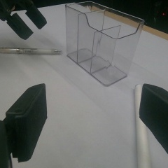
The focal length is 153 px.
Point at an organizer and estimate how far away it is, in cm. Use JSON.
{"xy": [103, 45], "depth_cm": 22.1}
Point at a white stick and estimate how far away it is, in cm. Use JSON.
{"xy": [141, 136], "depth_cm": 18.3}
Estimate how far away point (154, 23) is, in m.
1.815
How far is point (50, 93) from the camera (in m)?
0.242
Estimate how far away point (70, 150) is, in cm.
17.4
